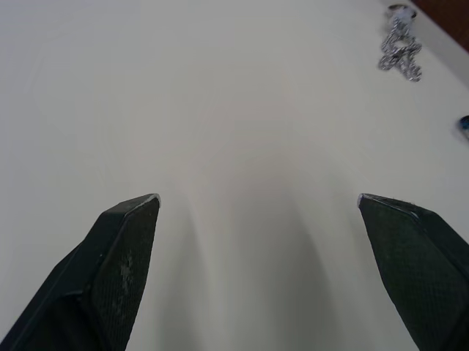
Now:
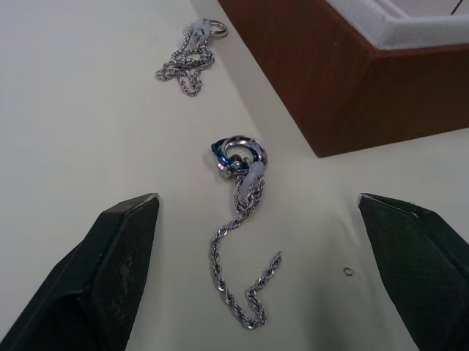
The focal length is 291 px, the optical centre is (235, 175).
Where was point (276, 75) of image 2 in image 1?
out of view
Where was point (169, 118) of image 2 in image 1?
[410, 104]
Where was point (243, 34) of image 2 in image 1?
[437, 15]
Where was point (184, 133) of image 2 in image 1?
[430, 115]
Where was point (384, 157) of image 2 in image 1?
out of view
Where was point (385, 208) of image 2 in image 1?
on the gripper
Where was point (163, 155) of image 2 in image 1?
[424, 135]
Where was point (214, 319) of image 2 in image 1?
out of view
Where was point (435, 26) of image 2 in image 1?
out of view
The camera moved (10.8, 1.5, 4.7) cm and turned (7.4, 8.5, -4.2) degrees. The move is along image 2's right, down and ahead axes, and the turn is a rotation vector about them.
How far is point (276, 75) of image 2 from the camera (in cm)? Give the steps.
Match in image 1: out of view, so can't triangulate
Depth by eye ≈ 15.1 cm
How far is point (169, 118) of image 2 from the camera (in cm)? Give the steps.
Match in image 1: (410, 104)
Lens distortion: small
Without the rotation = (410, 104) rotated by (-7.4, -8.5, 4.2) degrees = (356, 157)
Shift in x = 356 − 169 = 187 px
Pixels from centre = 356 − 235 = 121 px
Depth = (focal length × move right − pixels from centre × move ahead) ÷ shift = (291 × 10.8 − 121 × 4.7) ÷ 187 = (3142.8 − 568.7) ÷ 187 = 2574.1 ÷ 187 = 13.8 cm
